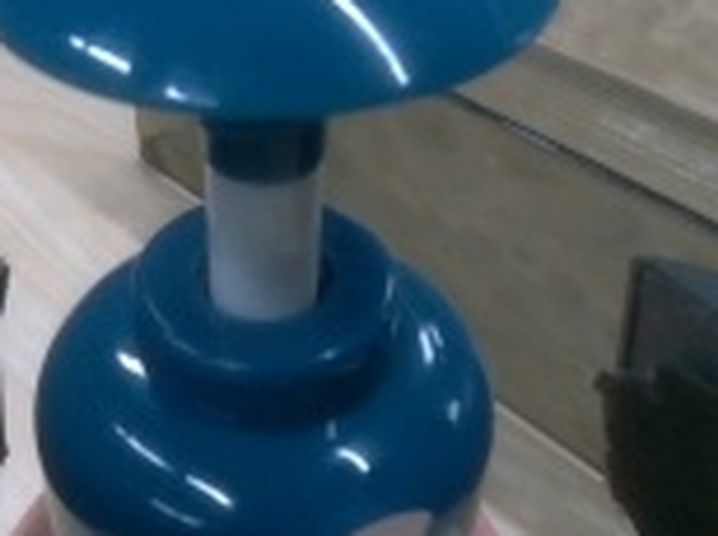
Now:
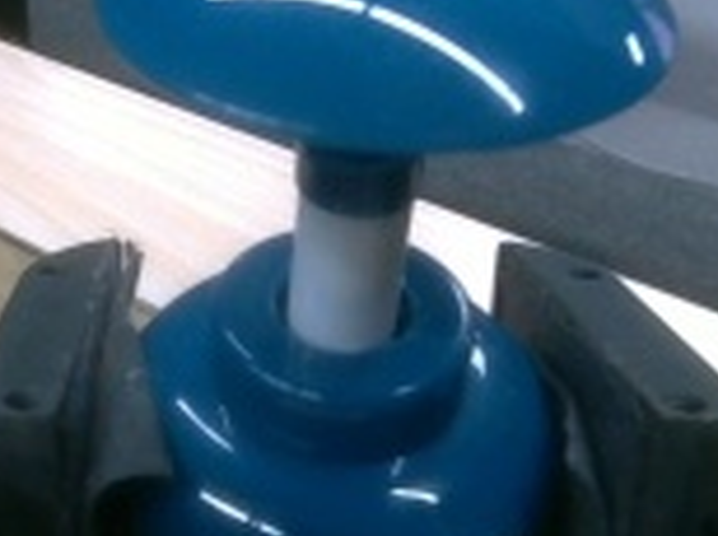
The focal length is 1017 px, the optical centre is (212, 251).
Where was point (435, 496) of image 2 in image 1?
moved
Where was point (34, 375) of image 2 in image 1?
on the gripper
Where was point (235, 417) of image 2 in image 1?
on the gripper
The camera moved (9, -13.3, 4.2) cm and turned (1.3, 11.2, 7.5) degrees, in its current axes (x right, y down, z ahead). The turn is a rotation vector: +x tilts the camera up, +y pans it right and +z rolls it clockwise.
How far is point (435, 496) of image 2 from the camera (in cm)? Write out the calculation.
Same point in image 1: it moved, so can't triangulate
Depth by eye ≈ 7.3 cm
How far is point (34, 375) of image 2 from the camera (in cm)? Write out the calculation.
Same point in image 1: it moves with the camera, so can't triangulate
Depth by eye ≈ 7.5 cm
